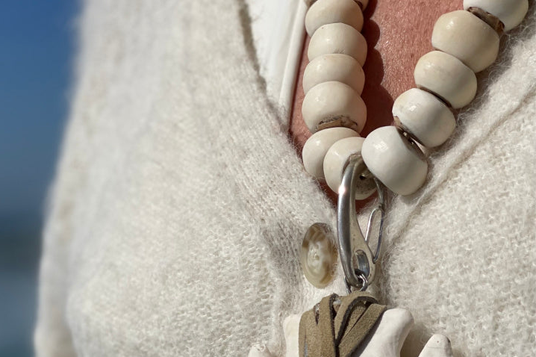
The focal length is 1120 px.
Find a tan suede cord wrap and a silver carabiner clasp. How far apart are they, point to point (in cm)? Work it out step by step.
Tan suede cord wrap: pixel (334, 336), depth ≈ 33.1 cm
Silver carabiner clasp: pixel (351, 228), depth ≈ 34.3 cm
Difference in the image plane ≈ 3.3 cm
Depth difference = 34.3 − 33.1 = 1.2 cm
Distance = √(difference in the image plane² + depth difference²) = √(3.3² + 1.2²) = 3.5 cm
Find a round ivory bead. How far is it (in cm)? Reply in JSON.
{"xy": [394, 160], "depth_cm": 34.0}
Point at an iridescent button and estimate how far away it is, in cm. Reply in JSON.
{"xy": [319, 255], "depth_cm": 36.5}
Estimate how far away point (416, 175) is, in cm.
34.3
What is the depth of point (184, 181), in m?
0.429
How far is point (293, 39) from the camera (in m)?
0.409
